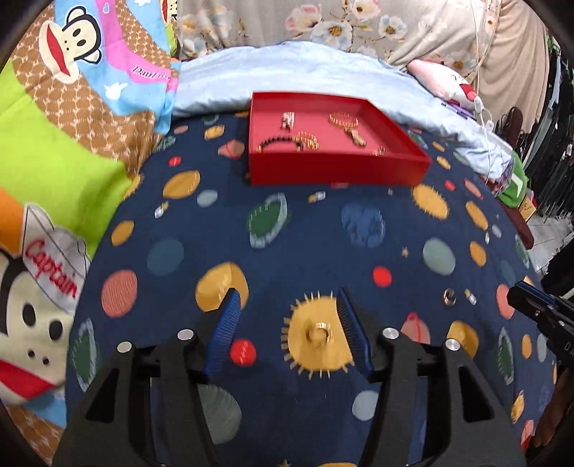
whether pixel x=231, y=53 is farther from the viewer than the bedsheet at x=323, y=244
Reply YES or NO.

YES.

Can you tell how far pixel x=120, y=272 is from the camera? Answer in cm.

17.3

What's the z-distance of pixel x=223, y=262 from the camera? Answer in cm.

19.1

